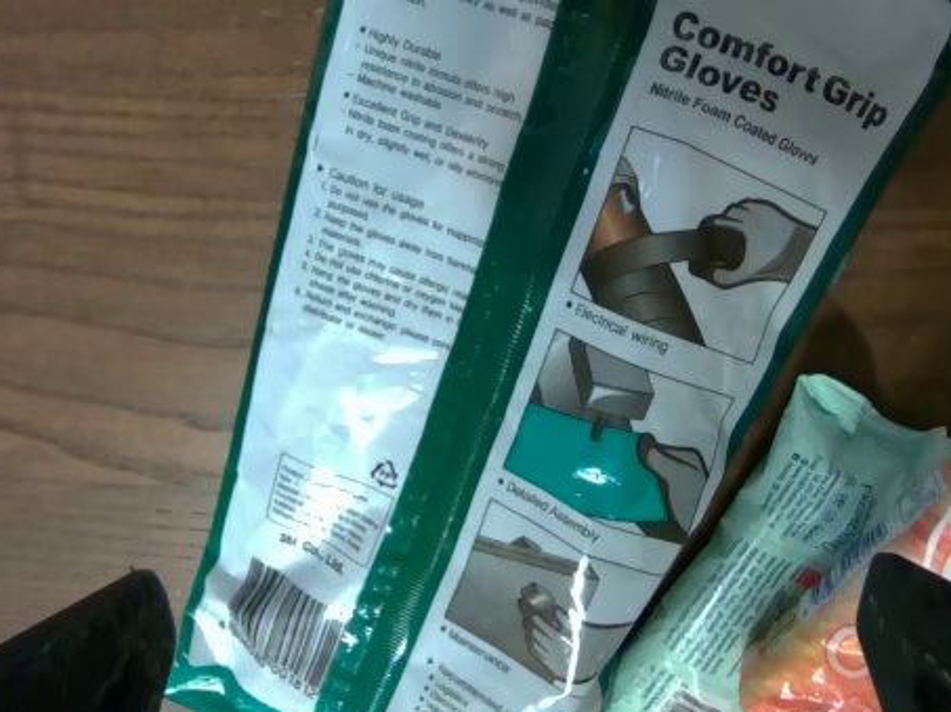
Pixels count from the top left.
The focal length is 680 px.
If you stood in front of the camera, facing it, which way, right or left, would you turn your head to look straight at the barcode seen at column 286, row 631? Right
Which image half, left or right, should the arm drop a lid in so it shares a side with the barcode? Left
